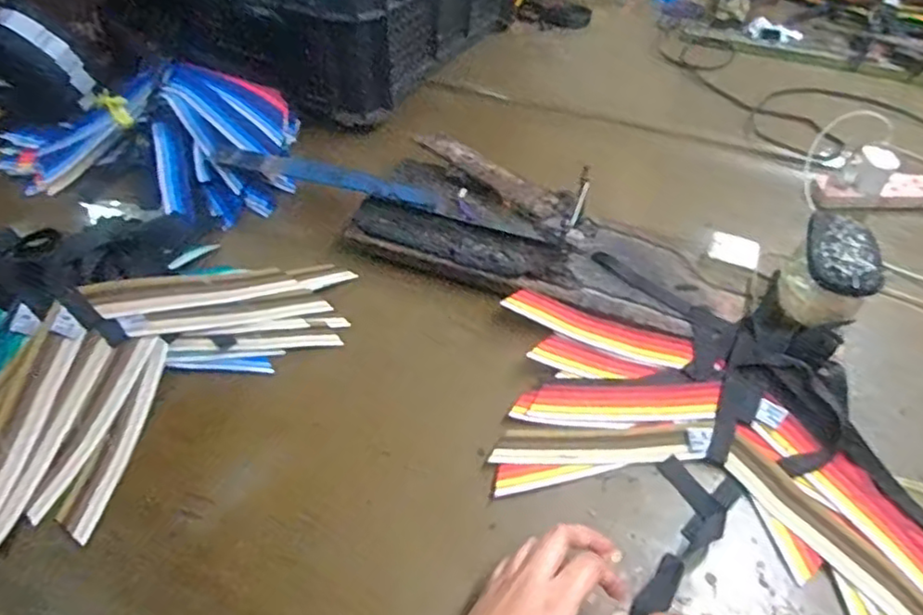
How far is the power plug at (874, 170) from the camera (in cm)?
77.8
